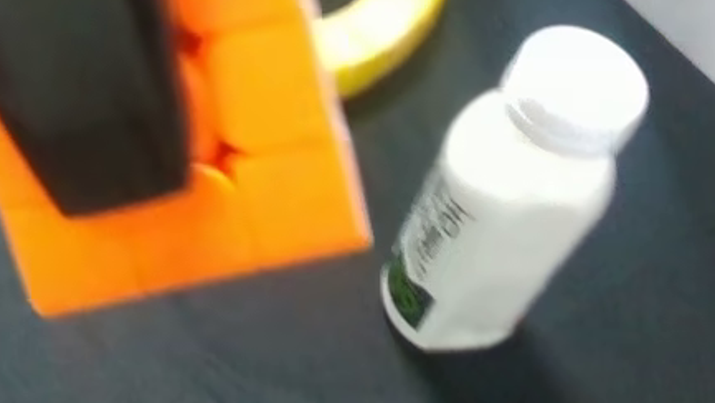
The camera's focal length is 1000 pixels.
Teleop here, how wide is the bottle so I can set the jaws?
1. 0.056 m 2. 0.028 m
1.
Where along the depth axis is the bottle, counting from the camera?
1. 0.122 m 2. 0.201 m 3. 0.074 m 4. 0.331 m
4.
